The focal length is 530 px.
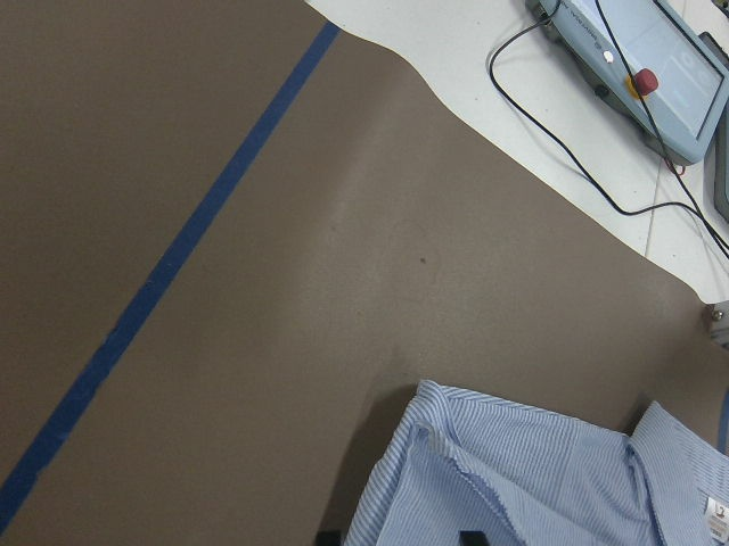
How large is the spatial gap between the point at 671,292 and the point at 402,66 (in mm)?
273

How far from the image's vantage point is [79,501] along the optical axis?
0.212 metres

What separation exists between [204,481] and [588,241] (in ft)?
1.013

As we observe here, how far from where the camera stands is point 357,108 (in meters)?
0.335

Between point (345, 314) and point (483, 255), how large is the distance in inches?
4.33

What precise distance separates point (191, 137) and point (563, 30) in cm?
50.2

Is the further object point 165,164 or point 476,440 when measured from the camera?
point 476,440

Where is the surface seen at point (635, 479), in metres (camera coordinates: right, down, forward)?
(0.176, 0.133, 0.344)

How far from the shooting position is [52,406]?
0.715 feet

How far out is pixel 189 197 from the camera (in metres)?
0.270

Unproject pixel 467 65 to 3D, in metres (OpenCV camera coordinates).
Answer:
(0.107, -0.221, 0.556)

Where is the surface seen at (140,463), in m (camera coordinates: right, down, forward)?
(-0.096, 0.080, 0.226)

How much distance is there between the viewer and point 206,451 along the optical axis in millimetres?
238

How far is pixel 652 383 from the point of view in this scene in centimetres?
38.0

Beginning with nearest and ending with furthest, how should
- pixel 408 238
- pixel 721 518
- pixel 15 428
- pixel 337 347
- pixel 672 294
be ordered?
1. pixel 15 428
2. pixel 337 347
3. pixel 408 238
4. pixel 721 518
5. pixel 672 294

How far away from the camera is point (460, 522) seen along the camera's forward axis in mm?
283

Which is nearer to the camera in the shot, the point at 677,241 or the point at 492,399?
the point at 492,399

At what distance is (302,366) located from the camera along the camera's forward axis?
0.270 m

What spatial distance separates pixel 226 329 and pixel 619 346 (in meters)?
0.276

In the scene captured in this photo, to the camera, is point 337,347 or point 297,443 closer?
point 297,443

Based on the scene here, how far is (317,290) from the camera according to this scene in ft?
0.939

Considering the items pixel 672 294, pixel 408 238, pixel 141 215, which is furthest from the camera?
pixel 672 294

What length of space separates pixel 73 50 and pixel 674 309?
1.445ft
